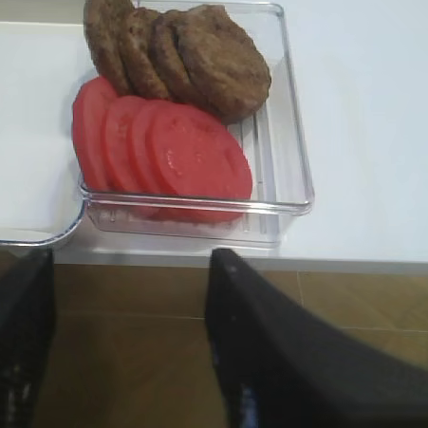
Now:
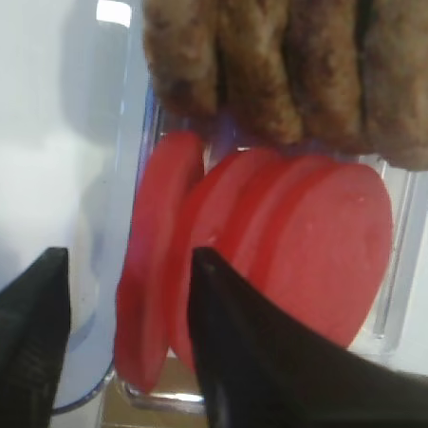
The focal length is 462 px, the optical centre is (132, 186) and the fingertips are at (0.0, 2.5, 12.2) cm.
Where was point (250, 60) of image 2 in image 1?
[131, 52]
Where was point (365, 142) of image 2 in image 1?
[197, 91]
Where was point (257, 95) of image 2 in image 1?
[138, 67]
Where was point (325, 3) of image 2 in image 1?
[157, 34]
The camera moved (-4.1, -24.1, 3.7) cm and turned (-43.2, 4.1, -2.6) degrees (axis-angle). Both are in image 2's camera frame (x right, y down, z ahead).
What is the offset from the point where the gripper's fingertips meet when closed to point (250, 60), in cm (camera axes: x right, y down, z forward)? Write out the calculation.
Match in image 1: (131, 52)
Lens distortion: small
Corrected for the turn = (131, 52) rotated by (43.2, -4.1, 2.6) degrees = (105, -597)
Disparity in y = -597 - 60 = -657 px
Pixels from centre = -597 - 186 = -783 px
Depth = (focal length * move down - pixels from centre * move ahead) / disparity = (462 * (-24.1) - (-783) * 3.7) / (-657) = (-11134.2 - (-2897.1)) / (-657) = -8237.1 / (-657) = 12.5 cm
Right of the camera = (x - centre x) * depth / focal length = (250 - 132) * 12.5 / 462 = 3.2 cm
Down from the camera = (y - centre y) * depth / focal length = (60 - 186) * 12.5 / 462 = -3.4 cm
Offset = (right, down, depth) - fingertips = (3.2, -3.4, 12.5) - (0.0, 2.5, 12.2) = (3.2, -5.9, 0.3) cm
Between the fingers? no
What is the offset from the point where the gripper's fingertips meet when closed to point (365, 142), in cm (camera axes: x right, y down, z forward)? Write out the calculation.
Match in image 1: (197, 91)
Lens distortion: small
Corrected for the turn = (197, 91) rotated by (43.2, -4.1, 2.6) degrees = (213, -458)
Disparity in y = -458 - 142 = -600 px
Pixels from centre = -458 - 186 = -644 px
Depth = (focal length * move down - pixels from centre * move ahead) / disparity = (462 * (-24.1) - (-644) * 3.7) / (-600) = (-11134.2 - (-2382.8)) / (-600) = -8751.4 / (-600) = 14.6 cm
Right of the camera = (x - centre x) * depth / focal length = (365 - 132) * 14.6 / 462 = 7.4 cm
Down from the camera = (y - centre y) * depth / focal length = (142 - 186) * 14.6 / 462 = -1.4 cm
Offset = (right, down, depth) - fingertips = (7.4, -1.4, 14.6) - (0.0, 2.5, 12.2) = (7.4, -3.9, 2.4) cm
Between the fingers? no
